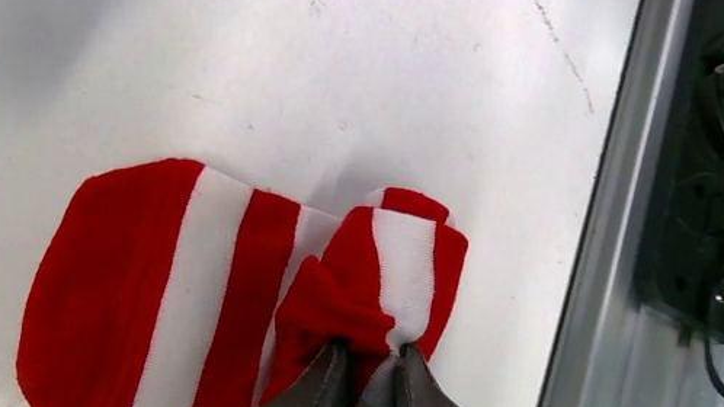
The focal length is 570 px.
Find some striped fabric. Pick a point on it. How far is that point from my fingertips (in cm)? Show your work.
Where the fingertips would meet: at (376, 356), depth ~ 14.9 cm
Striped fabric: at (189, 291), depth ~ 14.7 cm
Ahead = object depth - fingertip depth = 14.7 - 14.9 = -0.2 cm
Right of the fingertips ~ -4.8 cm
Down from the fingertips ~ -1.7 cm
Straight-line distance = sqrt(ahead**2 + right**2 + down**2) = sqrt((-0.2)**2 + (-4.8)**2 + (-1.7)**2) = 5.1 cm
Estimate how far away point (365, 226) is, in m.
0.144
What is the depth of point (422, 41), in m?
0.194
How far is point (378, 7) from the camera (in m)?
0.188
